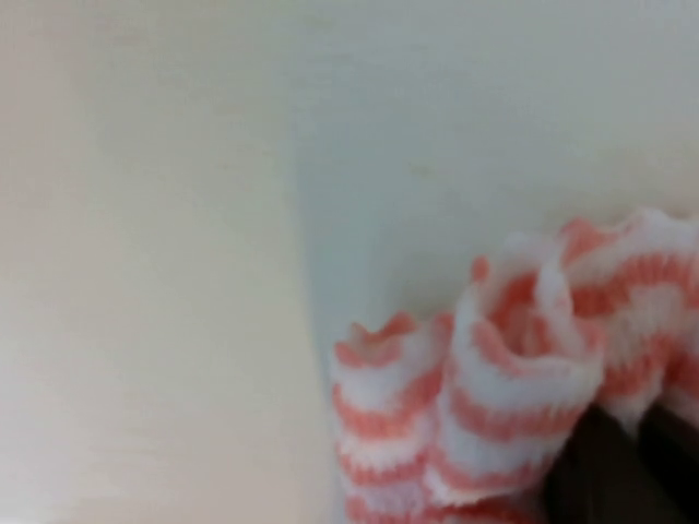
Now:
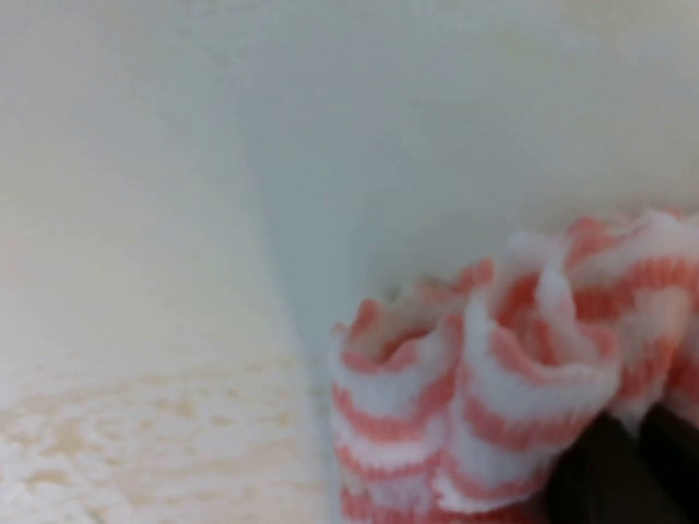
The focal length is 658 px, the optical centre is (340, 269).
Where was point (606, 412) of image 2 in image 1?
on the gripper
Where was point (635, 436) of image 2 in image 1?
on the gripper
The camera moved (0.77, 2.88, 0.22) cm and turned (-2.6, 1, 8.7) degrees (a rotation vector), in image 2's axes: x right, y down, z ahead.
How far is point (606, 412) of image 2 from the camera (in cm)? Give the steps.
In image 1: it moves with the camera, so can't triangulate
Depth ≈ 10.7 cm
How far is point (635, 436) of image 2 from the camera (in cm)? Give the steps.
In image 1: it moves with the camera, so can't triangulate
Depth ≈ 10.4 cm
